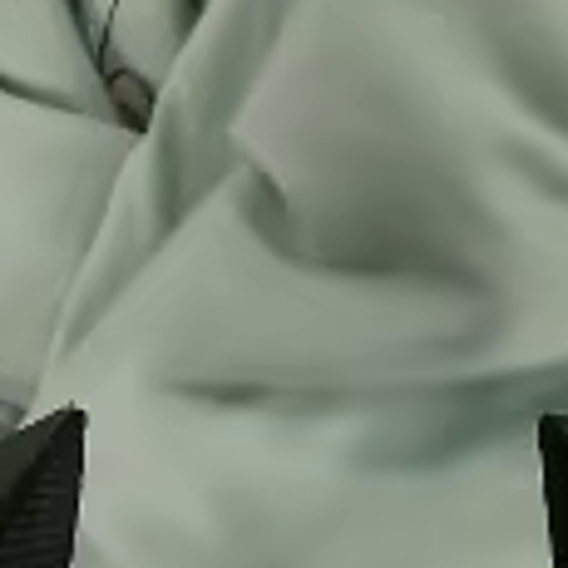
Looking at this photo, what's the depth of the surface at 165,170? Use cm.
27.1 cm.

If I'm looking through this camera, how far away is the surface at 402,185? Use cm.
26.4 cm.

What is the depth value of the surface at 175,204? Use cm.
27.3 cm.

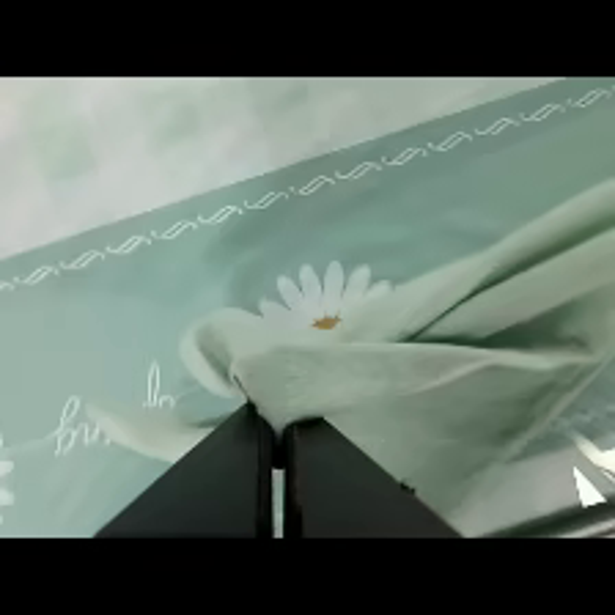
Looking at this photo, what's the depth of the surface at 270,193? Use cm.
47.6 cm.

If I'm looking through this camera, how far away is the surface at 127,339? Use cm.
48.3 cm.

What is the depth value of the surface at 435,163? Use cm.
47.8 cm.

